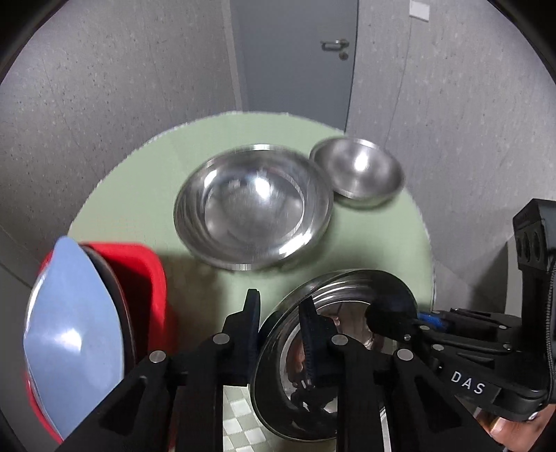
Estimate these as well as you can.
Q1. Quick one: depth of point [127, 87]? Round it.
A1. 0.81 m

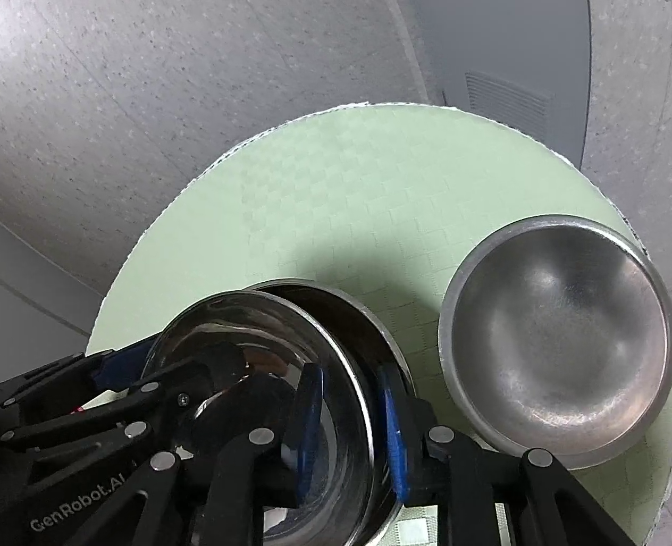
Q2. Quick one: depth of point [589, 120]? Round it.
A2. 0.82 m

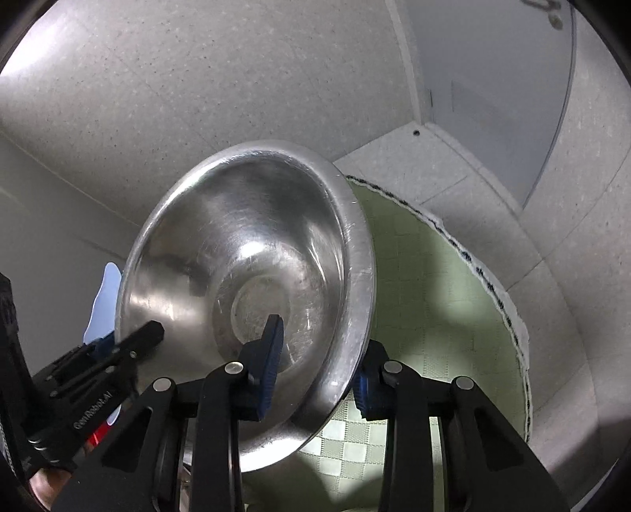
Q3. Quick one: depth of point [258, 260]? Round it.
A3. 0.19 m

